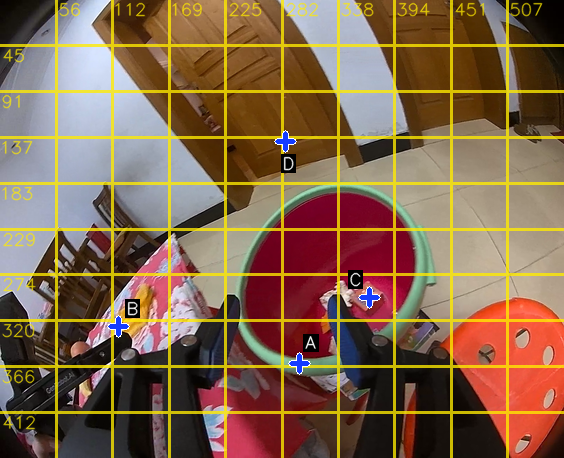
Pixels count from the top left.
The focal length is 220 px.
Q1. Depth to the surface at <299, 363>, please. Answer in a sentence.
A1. The z-distance from the camera to the surface at <299, 363> is 0.174 m.

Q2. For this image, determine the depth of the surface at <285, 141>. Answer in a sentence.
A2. The camera sees the surface at <285, 141> at a depth of 1.464 m.

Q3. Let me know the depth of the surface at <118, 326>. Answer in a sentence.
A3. The surface at <118, 326> appears at a camera distance of 0.330 m.

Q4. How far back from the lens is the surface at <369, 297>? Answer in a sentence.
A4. From the lens, the surface at <369, 297> is about 0.382 m away.

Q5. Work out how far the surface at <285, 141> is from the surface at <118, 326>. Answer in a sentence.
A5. The direct distance between the surface at <285, 141> and the surface at <118, 326> works out to 1.512 m.

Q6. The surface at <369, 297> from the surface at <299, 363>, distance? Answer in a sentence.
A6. The straight-line distance between the surface at <369, 297> and the surface at <299, 363> is 0.256 m.

